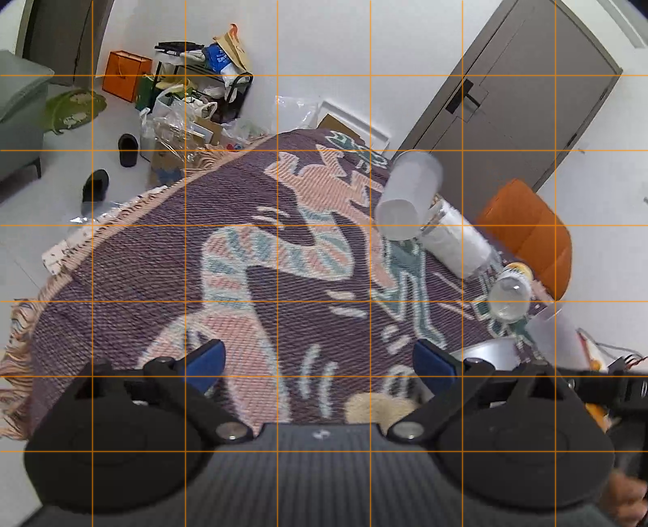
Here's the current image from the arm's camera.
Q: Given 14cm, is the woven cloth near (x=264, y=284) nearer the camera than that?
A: no
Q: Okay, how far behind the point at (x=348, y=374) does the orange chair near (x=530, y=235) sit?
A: 61.4cm
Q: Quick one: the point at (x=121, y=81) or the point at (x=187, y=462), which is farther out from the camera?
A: the point at (x=121, y=81)
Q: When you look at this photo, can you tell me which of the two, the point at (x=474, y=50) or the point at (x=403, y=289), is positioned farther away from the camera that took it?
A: the point at (x=474, y=50)
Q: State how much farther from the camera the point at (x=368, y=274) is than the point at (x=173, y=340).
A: 12.9cm
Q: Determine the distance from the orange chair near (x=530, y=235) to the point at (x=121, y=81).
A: 250.9cm
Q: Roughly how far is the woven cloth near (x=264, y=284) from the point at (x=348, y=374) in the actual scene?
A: 8.6cm
